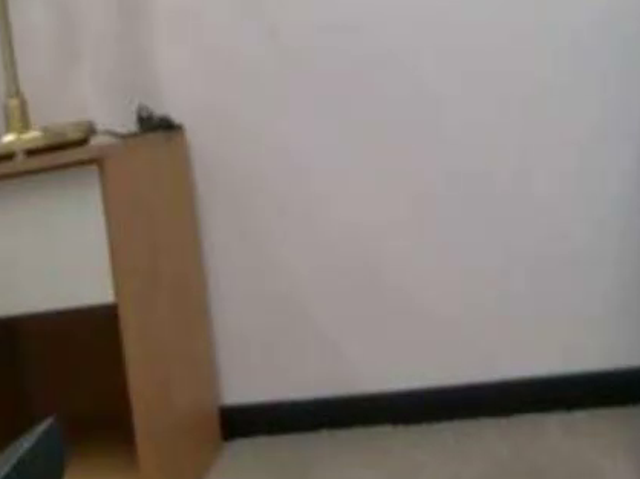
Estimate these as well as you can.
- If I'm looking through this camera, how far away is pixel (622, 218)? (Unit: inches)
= 46.1
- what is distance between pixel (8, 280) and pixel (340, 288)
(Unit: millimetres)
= 523
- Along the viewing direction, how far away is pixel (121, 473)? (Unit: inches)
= 42.9
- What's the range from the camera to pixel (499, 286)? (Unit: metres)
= 1.217
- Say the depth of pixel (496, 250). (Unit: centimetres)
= 121.2
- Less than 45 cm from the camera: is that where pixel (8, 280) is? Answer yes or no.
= No.
